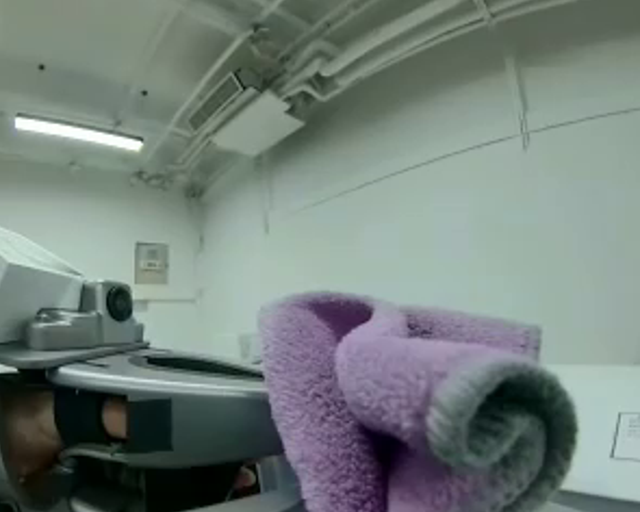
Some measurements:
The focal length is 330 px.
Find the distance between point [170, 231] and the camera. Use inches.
188.8 in
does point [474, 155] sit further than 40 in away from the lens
Yes
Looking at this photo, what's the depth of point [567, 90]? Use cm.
155.3 cm
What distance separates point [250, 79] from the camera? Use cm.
270.9 cm
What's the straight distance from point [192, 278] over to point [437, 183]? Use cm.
391.1 cm
